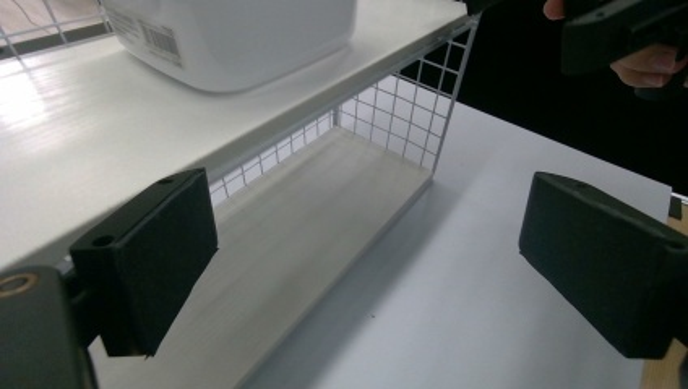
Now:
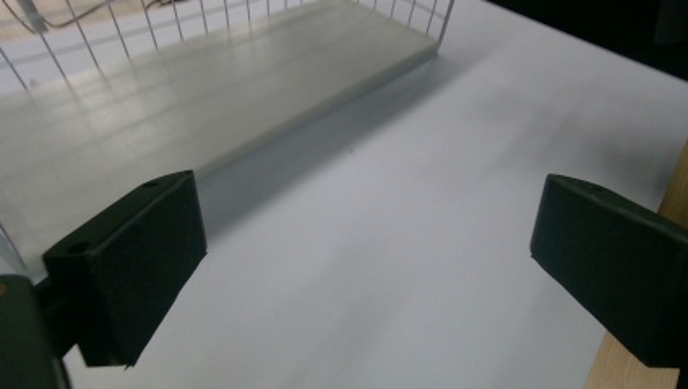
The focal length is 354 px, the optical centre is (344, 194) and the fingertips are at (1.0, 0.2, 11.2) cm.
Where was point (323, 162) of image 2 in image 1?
[350, 334]
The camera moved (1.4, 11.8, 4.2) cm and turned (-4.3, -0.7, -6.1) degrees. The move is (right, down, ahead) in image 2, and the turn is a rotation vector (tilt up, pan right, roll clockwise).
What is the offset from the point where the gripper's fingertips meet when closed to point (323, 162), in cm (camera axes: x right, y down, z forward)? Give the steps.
Match in image 1: (350, 334)
Lens distortion: small
Without the rotation = (350, 334) rotated by (4.3, 0.7, 6.1) degrees = (341, 304)
Parallax in y = 304 − 162 = 142 px
Pixels from centre = 304 − 194 = 110 px
Depth = (focal length × move down − pixels from centre × move ahead) ÷ parallax = (354 × 11.8 − 110 × 4.2) ÷ 142 = (4177.2 − 462) ÷ 142 = 3715.2 ÷ 142 = 26.2 cm
Right of the camera = (x − centre x) × depth ÷ focal length = (323 − 344) × 26.2 ÷ 354 = -1.6 cm
Down from the camera = (y − centre y) × depth ÷ focal length = (162 − 194) × 26.2 ÷ 354 = -2.4 cm
From the fingertips = (right, down, depth) − fingertips = (-1.6, -2.4, 26.2) − (1.0, 0.2, 11.2) = (-2.6, -2.6, 15.0) cm
Would the fingertips close on that exact spot? no
